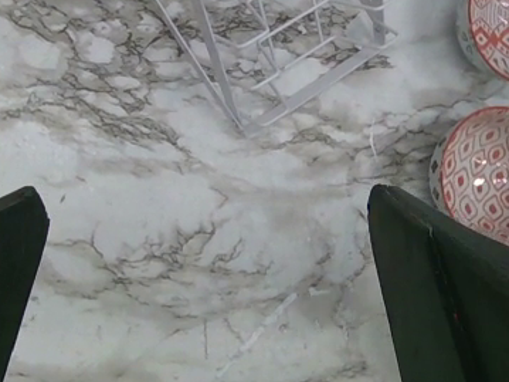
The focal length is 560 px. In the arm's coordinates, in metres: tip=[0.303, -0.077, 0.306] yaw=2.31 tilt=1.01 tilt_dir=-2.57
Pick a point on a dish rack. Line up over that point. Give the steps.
Dish rack: pixel (282, 22)
Spot straight below the gripper: (122, 195)
Offset right in the picture ≈ 0.133 m
Offset up in the picture ≈ 0.147 m
Picture right, in the arm's axes = (cos(yaw), sin(yaw)) = (cos(2.31), sin(2.31)) = (-0.674, 0.739)
Picture up, in the arm's axes = (-sin(yaw), cos(yaw)) = (-0.739, -0.674)
Move = offset right × picture right + offset up × picture up = 0.133 × (-0.674, 0.739) + 0.147 × (-0.739, -0.674) = (-0.198, -0.001) m
Goal = tip + move = (0.303, -0.077) + (-0.198, -0.001) = (0.105, -0.078) m
Distance to move = √((-0.198)² + (-0.001)²) = 0.198 m
Lined up already (within 0.02 m)? 0.198 ≥ 0.02, so no
